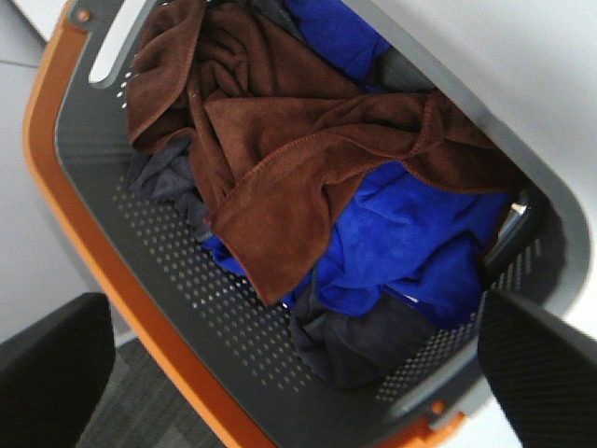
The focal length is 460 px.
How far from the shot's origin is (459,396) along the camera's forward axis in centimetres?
24.2

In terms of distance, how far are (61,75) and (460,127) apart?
0.309 meters

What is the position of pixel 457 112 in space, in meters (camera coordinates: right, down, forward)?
(0.108, -0.061, 0.310)

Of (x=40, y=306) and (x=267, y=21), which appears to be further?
(x=40, y=306)

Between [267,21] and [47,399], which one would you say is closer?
[47,399]

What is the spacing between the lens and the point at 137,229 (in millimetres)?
406

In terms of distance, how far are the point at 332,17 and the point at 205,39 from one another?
0.109 m

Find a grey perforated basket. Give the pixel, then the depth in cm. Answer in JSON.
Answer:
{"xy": [168, 271], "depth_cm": 39.2}

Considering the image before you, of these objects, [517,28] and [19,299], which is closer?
[517,28]

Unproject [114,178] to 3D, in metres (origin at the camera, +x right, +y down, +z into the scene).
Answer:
(-0.170, -0.023, 0.432)

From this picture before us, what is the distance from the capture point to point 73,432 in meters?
0.101

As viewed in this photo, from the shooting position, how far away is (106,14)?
0.363 metres

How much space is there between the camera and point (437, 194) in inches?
13.36

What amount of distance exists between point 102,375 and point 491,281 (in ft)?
1.047

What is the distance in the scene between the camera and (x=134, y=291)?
35.5 centimetres

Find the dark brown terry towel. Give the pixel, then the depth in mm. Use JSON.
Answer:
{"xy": [280, 159], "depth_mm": 318}

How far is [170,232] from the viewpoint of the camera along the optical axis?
428 mm

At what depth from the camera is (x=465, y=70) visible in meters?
0.395

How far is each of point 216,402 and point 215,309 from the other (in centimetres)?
8.4
